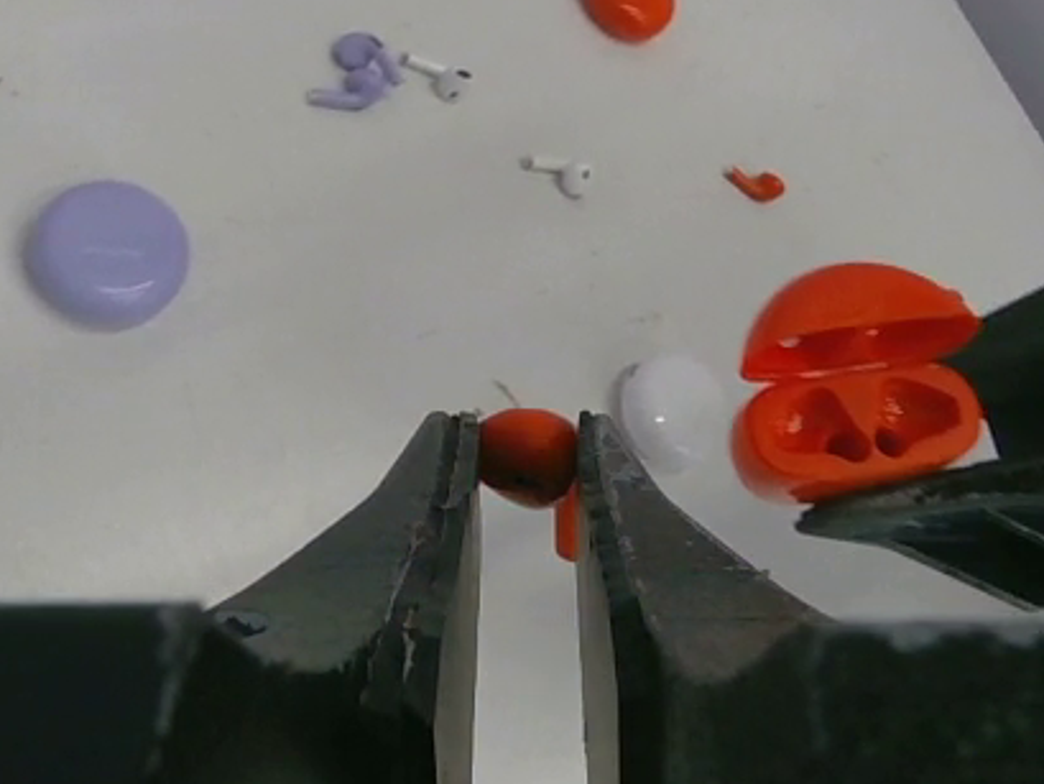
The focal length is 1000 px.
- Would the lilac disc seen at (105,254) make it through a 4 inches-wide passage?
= Yes.
